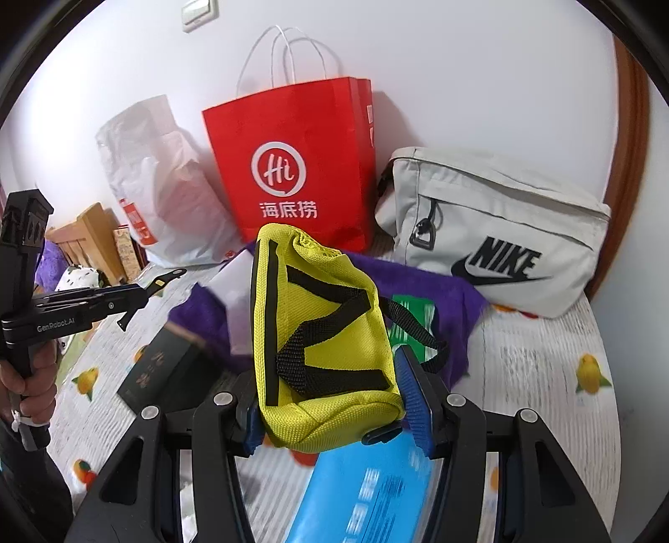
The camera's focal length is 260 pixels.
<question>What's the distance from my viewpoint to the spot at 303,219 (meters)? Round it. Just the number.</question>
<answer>0.38</answer>
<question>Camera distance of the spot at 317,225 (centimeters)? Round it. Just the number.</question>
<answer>38</answer>
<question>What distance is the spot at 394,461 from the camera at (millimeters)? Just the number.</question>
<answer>149</answer>
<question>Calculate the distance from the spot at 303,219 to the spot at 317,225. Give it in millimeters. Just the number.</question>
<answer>24</answer>
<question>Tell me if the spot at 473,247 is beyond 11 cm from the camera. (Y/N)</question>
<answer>Y</answer>
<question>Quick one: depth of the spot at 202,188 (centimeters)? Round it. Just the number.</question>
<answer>39</answer>
